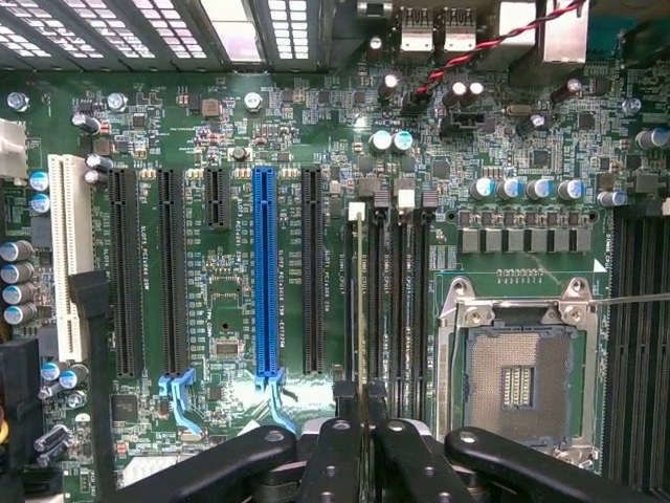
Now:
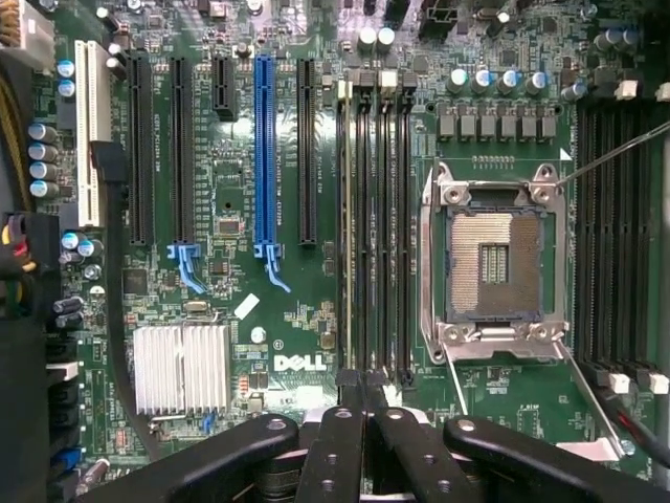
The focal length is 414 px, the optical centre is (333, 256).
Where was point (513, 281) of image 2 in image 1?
[538, 404]
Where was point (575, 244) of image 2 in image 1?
[606, 363]
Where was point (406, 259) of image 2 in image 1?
[422, 383]
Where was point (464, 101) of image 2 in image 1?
[489, 208]
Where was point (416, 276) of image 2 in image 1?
[431, 400]
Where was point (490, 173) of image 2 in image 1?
[516, 288]
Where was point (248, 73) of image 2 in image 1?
[246, 180]
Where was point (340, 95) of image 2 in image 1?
[351, 218]
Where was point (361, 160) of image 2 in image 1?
[373, 277]
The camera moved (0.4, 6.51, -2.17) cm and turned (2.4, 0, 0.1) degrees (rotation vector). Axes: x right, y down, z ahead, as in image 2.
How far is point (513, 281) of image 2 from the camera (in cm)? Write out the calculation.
Same point in image 1: (538, 404)
Lens distortion: small
Without the rotation = (538, 404) rotated by (-2.4, 0, -0.1) degrees = (542, 424)
Disparity in y = 424 − 281 = 143 px
Pixels from centre = 424 − 256 = 168 px
Depth = (focal length × move down − pixels from centre × move ahead) ÷ disparity = (414 × 6.51 − 168 × (-2.17)) ÷ 143 = (2695.14 − (-364.56)) ÷ 143 = 3059.7 ÷ 143 = 21.4 cm
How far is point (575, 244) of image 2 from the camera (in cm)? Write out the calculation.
Same point in image 1: (606, 363)
Lens distortion: small
Without the rotation = (606, 363) rotated by (-2.4, 0, -0.1) degrees = (609, 381)
Disparity in y = 381 − 244 = 137 px
Pixels from centre = 381 − 256 = 125 px
Depth = (focal length × move down − pixels from centre × move ahead) ÷ disparity = (414 × 6.51 − 125 × (-2.17)) ÷ 137 = (2695.14 − (-271.25)) ÷ 137 = 2966.39 ÷ 137 = 21.7 cm
